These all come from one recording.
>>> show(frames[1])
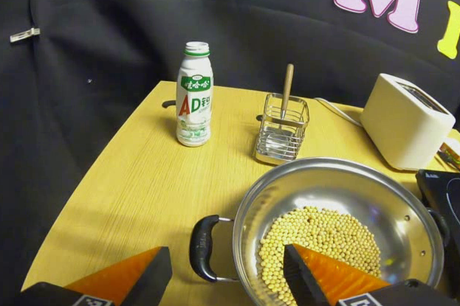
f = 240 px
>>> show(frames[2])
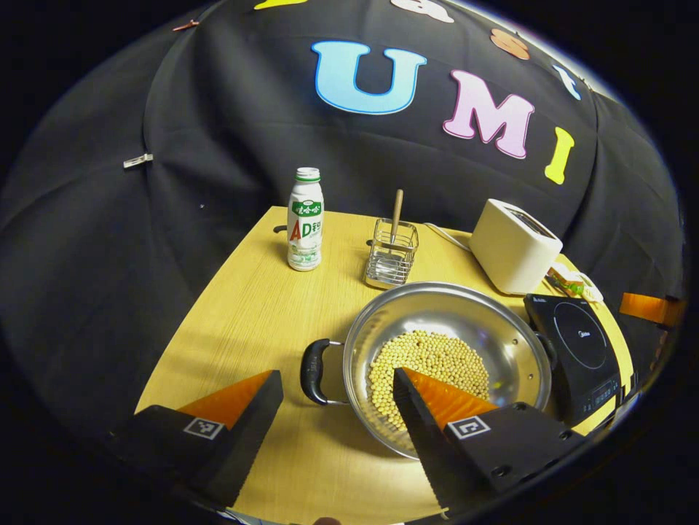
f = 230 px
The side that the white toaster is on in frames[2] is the right.
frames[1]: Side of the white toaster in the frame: right.
